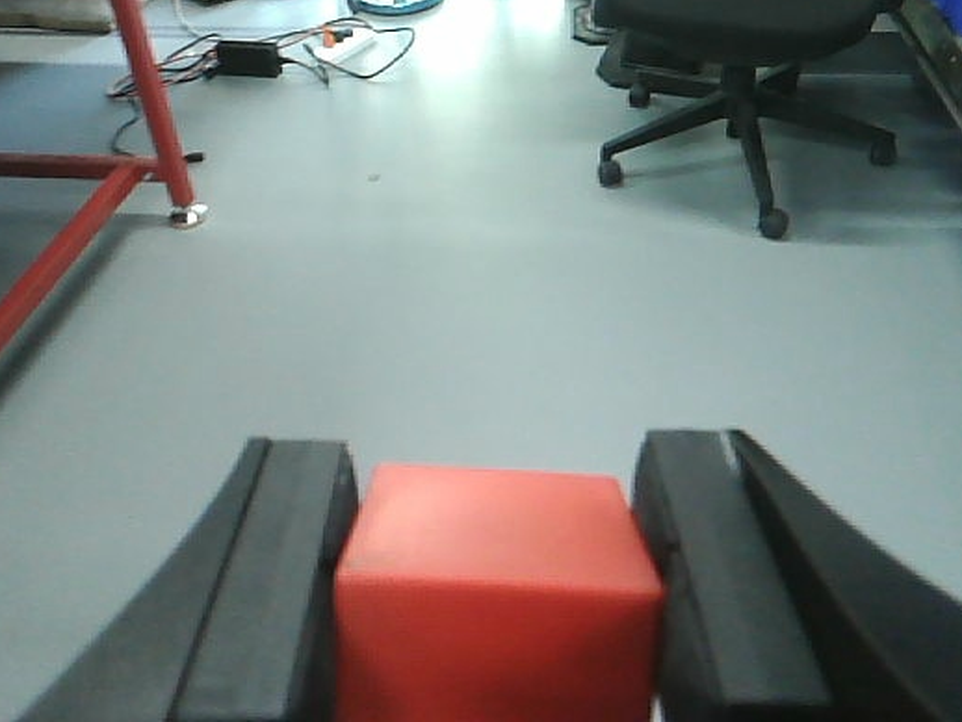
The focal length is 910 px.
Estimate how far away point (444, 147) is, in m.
2.153
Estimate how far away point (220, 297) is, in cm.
173.8
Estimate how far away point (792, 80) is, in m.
2.233
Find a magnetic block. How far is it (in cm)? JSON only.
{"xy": [498, 593], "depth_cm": 8.8}
